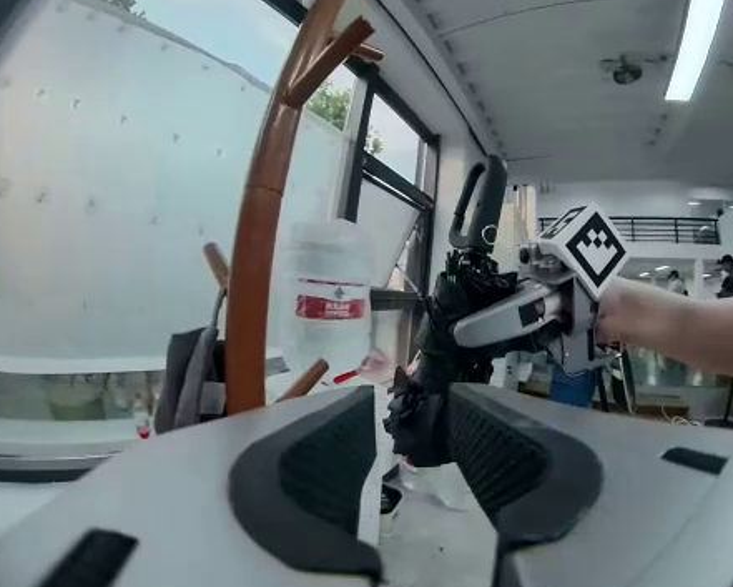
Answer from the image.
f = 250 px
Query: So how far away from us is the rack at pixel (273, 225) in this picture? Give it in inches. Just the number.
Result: 7.4
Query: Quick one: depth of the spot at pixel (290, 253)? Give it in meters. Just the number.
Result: 0.676
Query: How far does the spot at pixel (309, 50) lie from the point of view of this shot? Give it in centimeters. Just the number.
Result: 17.7
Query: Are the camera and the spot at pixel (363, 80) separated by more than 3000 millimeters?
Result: No.
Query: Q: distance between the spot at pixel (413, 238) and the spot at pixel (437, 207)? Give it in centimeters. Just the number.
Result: 33.3
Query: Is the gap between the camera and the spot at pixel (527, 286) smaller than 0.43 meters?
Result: Yes.
